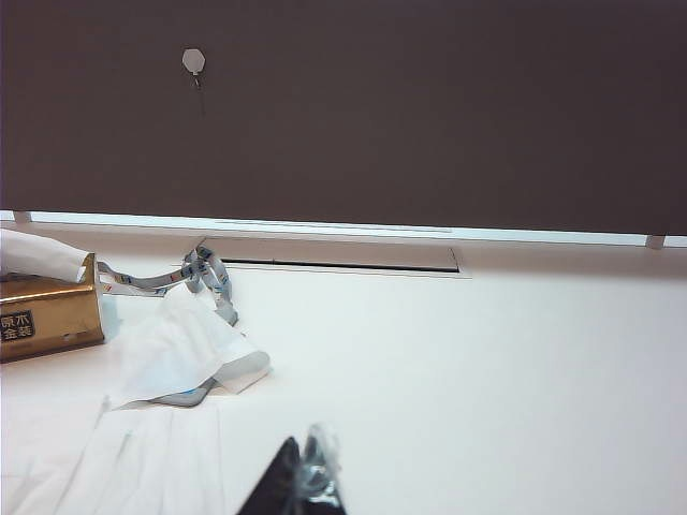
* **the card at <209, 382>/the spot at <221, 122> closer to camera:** the card at <209, 382>
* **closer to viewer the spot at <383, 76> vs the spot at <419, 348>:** the spot at <419, 348>
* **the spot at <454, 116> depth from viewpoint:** 686 mm
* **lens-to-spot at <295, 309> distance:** 540 mm
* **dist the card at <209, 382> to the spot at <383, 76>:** 468 mm
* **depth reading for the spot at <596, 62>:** 649 mm
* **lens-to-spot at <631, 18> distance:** 625 mm
